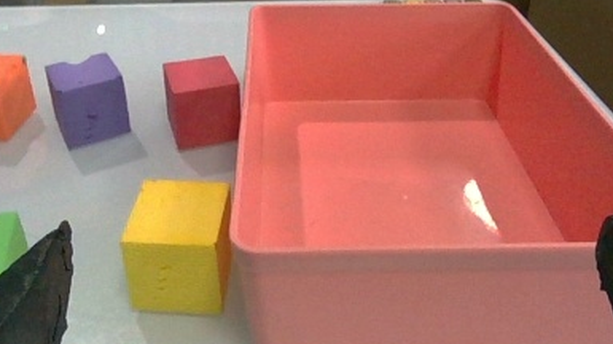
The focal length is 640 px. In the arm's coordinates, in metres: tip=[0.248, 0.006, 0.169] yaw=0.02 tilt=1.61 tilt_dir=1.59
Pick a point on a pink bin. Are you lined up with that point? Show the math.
Pink bin: pixel (448, 317)
Going straight down, the gripper lands: below the picture
Gap right in the picture ≈ 0.088 m
Gap up in the picture ≈ 0.171 m
Picture right, in the arm's axes = (cos(yaw), sin(yaw)) = (cos(0.02), sin(0.02)) = (1.000, 0.020)
Picture up, in the arm's axes = (-sin(yaw), cos(yaw)) = (-0.020, 1.000)
Move = gap right * picture right + gap up * picture up = 0.088 * (1.000, 0.020) + 0.171 * (-0.020, 1.000) = (0.085, 0.173) m
Goal = tip + move = (0.248, 0.006) + (0.085, 0.173) = (0.333, 0.179) m
Distance to move = sqrt(0.085^2 + 0.173^2) = 0.193 m
Lined up (within 0.02 m)? 0.193 >= 0.02, so no
